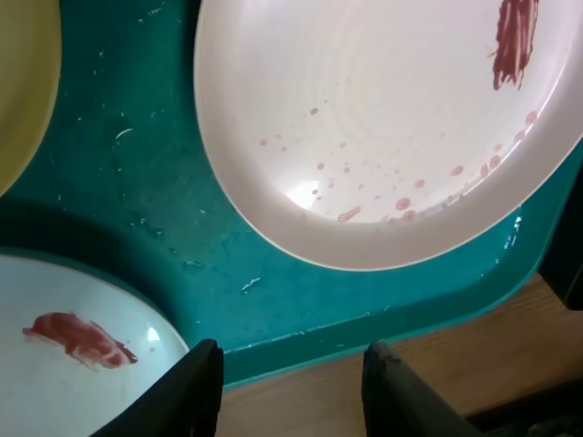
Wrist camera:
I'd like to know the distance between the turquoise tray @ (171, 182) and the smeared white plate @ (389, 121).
About 9.9 centimetres

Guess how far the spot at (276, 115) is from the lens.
About 16.0 centimetres

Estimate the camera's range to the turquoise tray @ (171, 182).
About 16.7 centimetres

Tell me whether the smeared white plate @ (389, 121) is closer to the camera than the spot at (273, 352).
Yes

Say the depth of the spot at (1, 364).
About 18.5 centimetres

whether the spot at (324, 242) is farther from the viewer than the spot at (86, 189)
Yes

